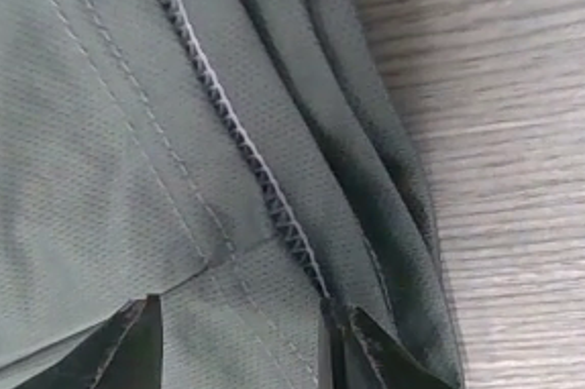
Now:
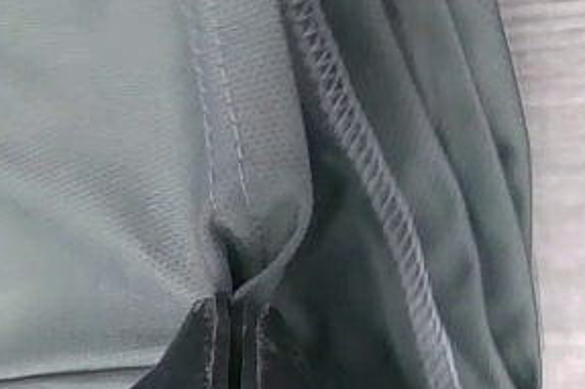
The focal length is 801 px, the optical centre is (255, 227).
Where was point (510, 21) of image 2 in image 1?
[406, 53]
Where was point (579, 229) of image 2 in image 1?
[494, 254]
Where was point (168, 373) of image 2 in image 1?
on the gripper
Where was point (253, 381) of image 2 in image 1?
on the gripper
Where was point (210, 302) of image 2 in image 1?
moved
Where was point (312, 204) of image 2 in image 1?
moved
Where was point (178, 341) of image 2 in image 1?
on the gripper
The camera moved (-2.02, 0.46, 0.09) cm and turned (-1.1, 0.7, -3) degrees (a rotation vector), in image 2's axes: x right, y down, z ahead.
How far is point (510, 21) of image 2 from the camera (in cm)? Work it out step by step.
Same point in image 1: (406, 53)
Lens distortion: small
Without the rotation = (406, 53) rotated by (1.1, -0.7, 3) degrees = (406, 45)
Disparity in x = 406 - 510 = -104 px
Pixels from centre = 406 - 255 = 151 px
Depth = (focal length * move right - pixels from centre * move ahead) / disparity = (801 * (-2.02) - 151 * 0.09) / (-104) = (-1618.02 - 13.59) / (-104) = -1631.61 / (-104) = 15.7 cm
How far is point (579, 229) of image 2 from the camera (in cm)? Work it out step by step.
Same point in image 1: (494, 254)
Lens distortion: small
Without the rotation = (494, 254) rotated by (1.1, -0.7, 3) degrees = (482, 251)
Disparity in x = 482 - 579 = -97 px
Pixels from centre = 482 - 255 = 227 px
Depth = (focal length * move right - pixels from centre * move ahead) / disparity = (801 * (-2.02) - 227 * 0.09) / (-97) = (-1618.02 - 20.43) / (-97) = -1638.45 / (-97) = 16.9 cm
